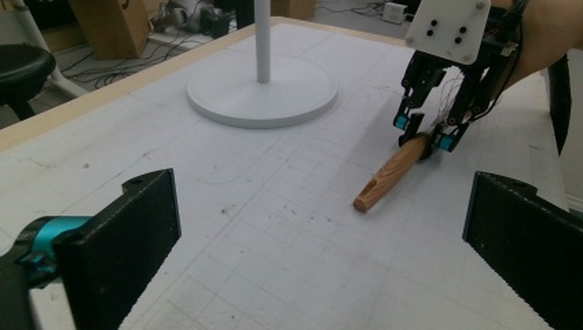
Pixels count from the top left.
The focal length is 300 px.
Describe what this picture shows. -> A wrist camera looks between two black gripper jaws at a white tabletop, where another robotic gripper touches a brown wooden piece near the round base of a white stand.
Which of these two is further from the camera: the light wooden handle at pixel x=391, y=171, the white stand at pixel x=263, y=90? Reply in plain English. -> The white stand is further.
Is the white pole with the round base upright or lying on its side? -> It is upright on the table.
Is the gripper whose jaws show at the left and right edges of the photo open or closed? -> It is open, with a wide gap between its jaws.
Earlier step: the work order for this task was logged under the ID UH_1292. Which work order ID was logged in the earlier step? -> The work order ID was UH_1292.
